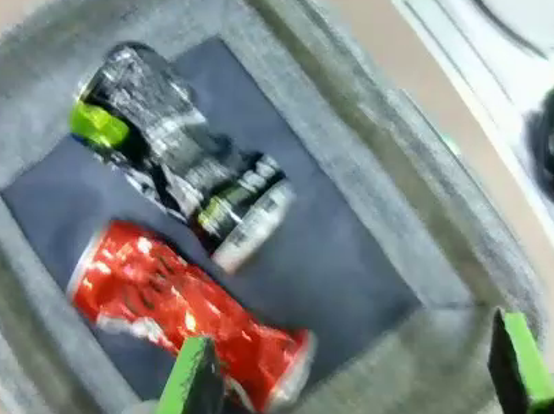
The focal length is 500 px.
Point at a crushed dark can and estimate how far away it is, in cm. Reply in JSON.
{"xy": [137, 116], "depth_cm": 24.3}
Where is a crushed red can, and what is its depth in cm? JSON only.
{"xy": [134, 286], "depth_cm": 23.1}
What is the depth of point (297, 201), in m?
0.279
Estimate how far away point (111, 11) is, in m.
0.248
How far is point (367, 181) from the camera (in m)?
0.276
